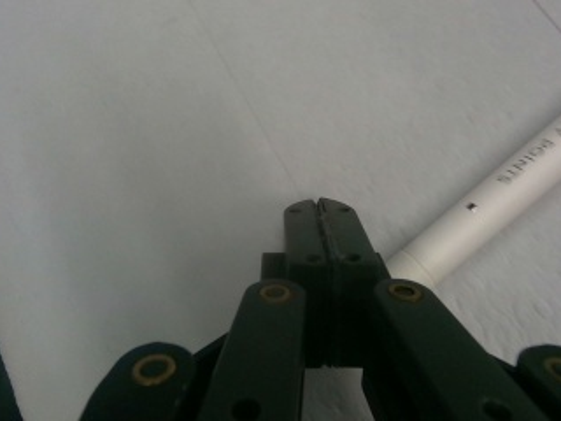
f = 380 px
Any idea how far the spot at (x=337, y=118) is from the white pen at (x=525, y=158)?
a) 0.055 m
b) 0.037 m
a
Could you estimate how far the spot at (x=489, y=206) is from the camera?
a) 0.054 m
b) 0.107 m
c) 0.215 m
b
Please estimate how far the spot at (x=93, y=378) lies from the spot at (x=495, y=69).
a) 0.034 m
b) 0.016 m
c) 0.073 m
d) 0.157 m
d
